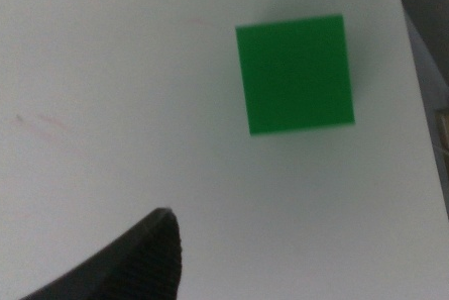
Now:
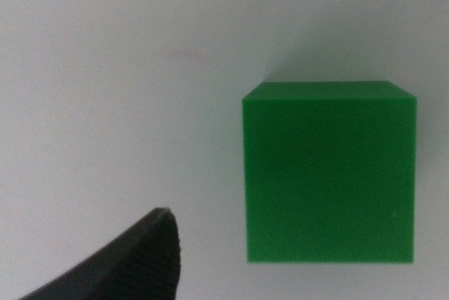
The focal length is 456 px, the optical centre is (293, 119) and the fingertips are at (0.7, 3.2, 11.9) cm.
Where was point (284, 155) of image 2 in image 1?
[267, 63]
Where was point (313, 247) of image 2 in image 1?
[291, 120]
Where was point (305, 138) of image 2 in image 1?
[279, 52]
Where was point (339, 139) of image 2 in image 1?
[300, 50]
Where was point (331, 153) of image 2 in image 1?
[296, 59]
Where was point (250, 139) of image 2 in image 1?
[246, 57]
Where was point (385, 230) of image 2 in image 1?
[335, 104]
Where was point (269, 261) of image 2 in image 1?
[265, 132]
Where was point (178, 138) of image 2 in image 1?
[196, 83]
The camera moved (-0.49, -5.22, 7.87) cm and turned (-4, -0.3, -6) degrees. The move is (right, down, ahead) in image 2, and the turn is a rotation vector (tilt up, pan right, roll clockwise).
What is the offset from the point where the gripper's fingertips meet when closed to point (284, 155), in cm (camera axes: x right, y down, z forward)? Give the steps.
In image 1: (267, 63)
Lens distortion: small
With the camera's turn undone = (267, 63) rotated by (4, 0.3, 6) degrees = (277, 28)
Parallax in y = 28 − 155 = -127 px
Pixels from centre = 28 − 119 = -91 px
Depth = (focal length × move down − pixels from centre × move ahead) / parallax = (456 × (-5.22) − (-91) × 7.87) / (-127) = (-2380.32 − (-716.17)) / (-127) = -1664.15 / (-127) = 13.1 cm
Right of the camera = (x − centre x) × depth / focal length = (284 − 293) × 13.1 / 456 = -0.3 cm
Down from the camera = (y − centre y) × depth / focal length = (155 − 119) × 13.1 / 456 = 1.0 cm
Offset = (right, down, depth) − fingertips = (-0.3, 1.0, 13.1) − (0.7, 3.2, 11.9) = (-1.0, -2.2, 1.2) cm
Between the fingers? no
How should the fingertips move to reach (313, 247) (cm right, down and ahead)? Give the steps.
In image 1: (291, 120)
Lens distortion: small
With the camera's turn undone = (291, 120) rotated by (4, 0.3, 6) degrees = (295, 88)
Parallax in y = 88 − 247 = -159 px
Pixels from centre = 88 − 119 = -31 px
Depth = (focal length × move down − pixels from centre × move ahead) / parallax = (456 × (-5.22) − (-31) × 7.87) / (-159) = (-2380.32 − (-243.97)) / (-159) = -2136.35 / (-159) = 13.4 cm
Right of the camera = (x − centre x) × depth / focal length = (313 − 293) × 13.4 / 456 = 0.6 cm
Down from the camera = (y − centre y) × depth / focal length = (247 − 119) × 13.4 / 456 = 3.8 cm
Offset = (right, down, depth) − fingertips = (0.6, 3.8, 13.4) − (0.7, 3.2, 11.9) = (-0.1, 0.6, 1.5) cm
Between the fingers? maybe
